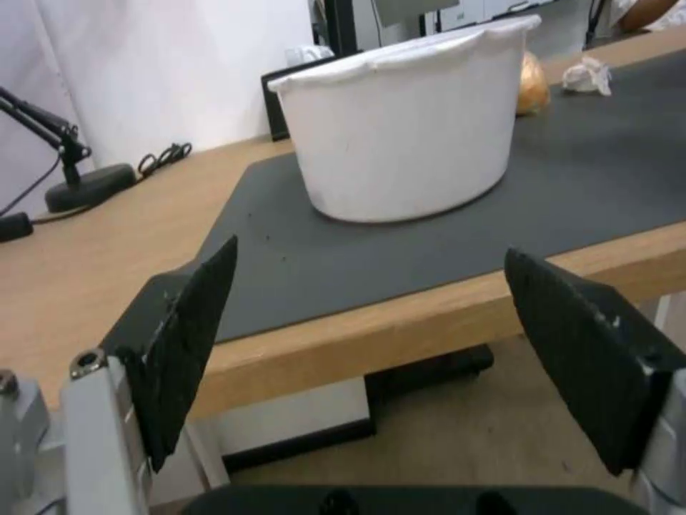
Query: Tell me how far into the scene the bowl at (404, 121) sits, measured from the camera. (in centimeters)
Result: ~24 cm
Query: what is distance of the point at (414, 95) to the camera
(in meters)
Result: ~0.23 m
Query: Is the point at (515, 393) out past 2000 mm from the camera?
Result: no
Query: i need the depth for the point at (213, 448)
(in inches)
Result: ~41 in
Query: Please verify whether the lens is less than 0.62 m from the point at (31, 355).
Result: yes
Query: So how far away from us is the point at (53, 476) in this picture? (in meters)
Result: ~0.07 m
